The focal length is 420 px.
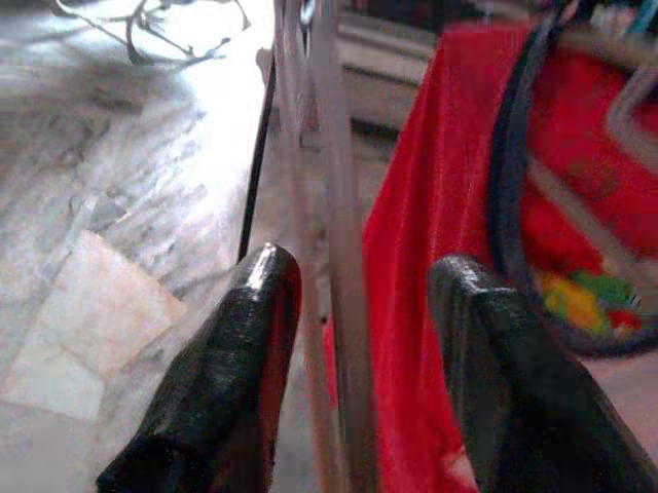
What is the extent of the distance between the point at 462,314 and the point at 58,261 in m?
0.998

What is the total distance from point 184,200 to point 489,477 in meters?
1.085

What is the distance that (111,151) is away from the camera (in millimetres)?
1132

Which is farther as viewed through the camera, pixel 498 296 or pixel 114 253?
pixel 114 253

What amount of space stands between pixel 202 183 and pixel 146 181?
0.139 meters

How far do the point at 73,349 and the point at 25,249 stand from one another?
280mm

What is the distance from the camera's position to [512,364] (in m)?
0.061

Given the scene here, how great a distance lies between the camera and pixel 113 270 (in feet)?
2.913

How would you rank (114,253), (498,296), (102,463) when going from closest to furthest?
(498,296) < (102,463) < (114,253)

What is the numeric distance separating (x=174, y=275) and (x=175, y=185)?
0.978ft

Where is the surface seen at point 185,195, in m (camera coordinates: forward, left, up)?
(1.078, 0.371, 0.121)

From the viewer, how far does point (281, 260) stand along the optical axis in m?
0.092

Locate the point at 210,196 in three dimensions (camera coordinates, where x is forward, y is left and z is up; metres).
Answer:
(1.094, 0.311, 0.120)

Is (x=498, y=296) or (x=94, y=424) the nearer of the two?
(x=498, y=296)

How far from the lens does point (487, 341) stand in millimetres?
67

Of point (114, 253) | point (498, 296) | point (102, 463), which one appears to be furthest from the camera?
point (114, 253)

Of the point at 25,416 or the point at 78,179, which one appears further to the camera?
the point at 78,179

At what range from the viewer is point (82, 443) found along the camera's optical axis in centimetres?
67.0

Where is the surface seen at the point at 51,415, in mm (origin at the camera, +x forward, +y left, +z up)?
(688, 458, -287)

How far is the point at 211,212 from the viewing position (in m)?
1.059

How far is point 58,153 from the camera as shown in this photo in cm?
108.6

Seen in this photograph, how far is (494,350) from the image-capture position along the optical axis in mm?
65

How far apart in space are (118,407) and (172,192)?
0.550m
